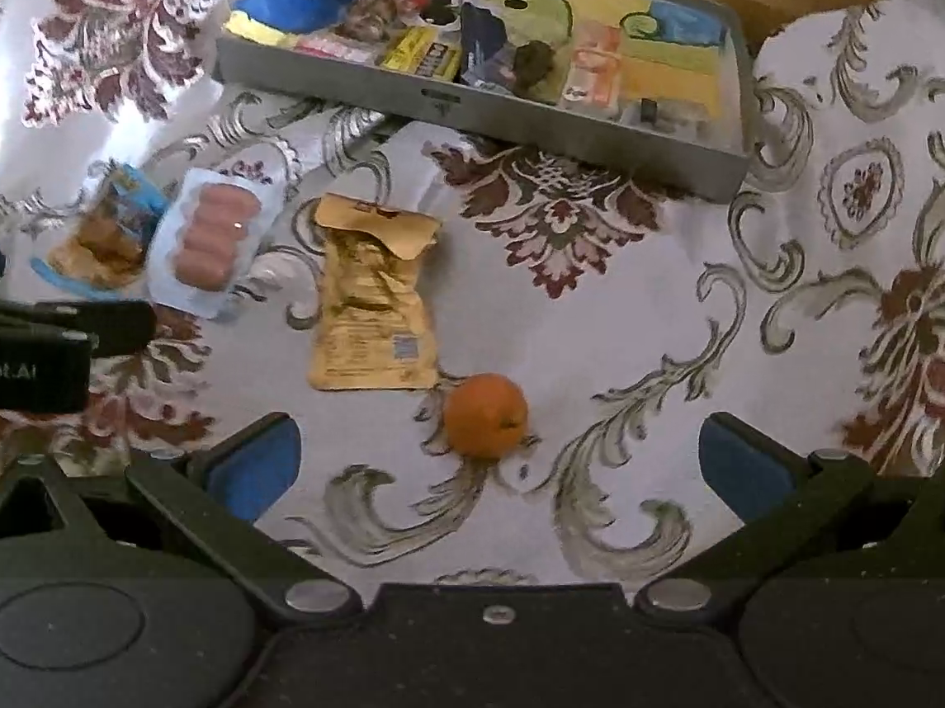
Relative to the small orange ball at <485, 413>, which way is the floral-patterned cloth at <903, 294> in the photo: right or left?
=> right
Is the small orange ball less than 1 centimetre wide?
=> no
In the picture, would the grey tray at <706, 172> be moved right or left to get to the floral-patterned cloth at <903, 294>?
=> right
quick one: in the image, would the small orange ball go down or up to get to the grey tray at <706, 172>?
=> up
In the image, going from the small orange ball to the floral-patterned cloth at <903, 294>, is the direction up or down?
=> up
